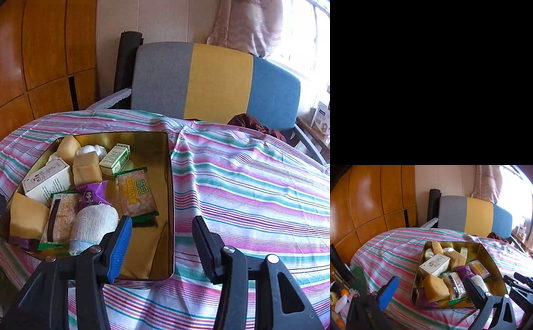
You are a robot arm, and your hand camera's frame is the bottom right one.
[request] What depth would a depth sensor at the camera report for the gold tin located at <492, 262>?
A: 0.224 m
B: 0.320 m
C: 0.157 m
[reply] A: 0.224 m
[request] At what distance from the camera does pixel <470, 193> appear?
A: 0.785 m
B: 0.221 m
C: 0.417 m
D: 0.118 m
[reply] A: 0.785 m
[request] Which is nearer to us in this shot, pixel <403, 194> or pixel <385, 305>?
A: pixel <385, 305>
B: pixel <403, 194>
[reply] A: pixel <385, 305>
